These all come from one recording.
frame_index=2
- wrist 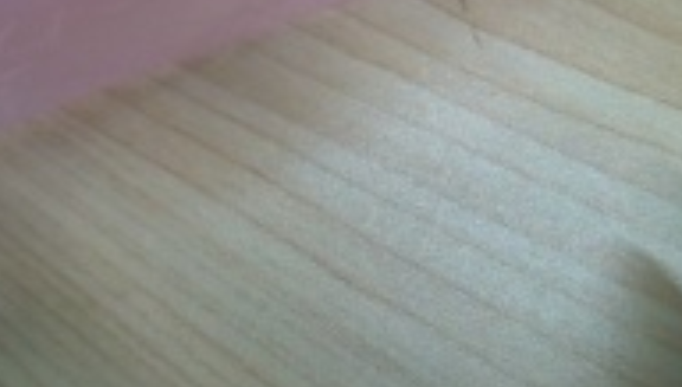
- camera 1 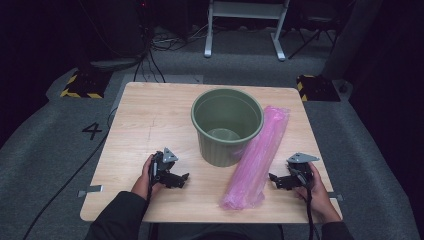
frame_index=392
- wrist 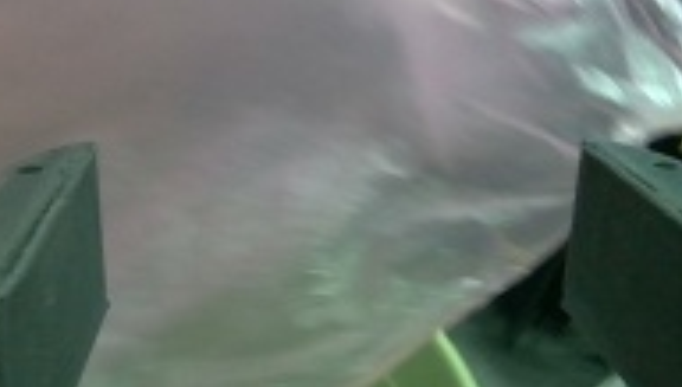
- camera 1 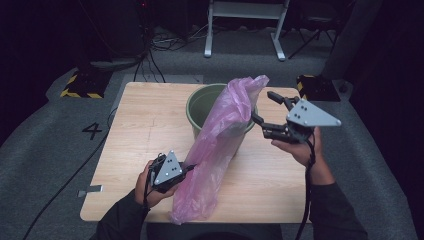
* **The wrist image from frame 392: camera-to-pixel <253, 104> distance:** 14.5 centimetres
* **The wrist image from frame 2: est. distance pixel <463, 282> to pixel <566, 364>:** 1.5 centimetres
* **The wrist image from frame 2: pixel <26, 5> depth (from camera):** 11.2 centimetres
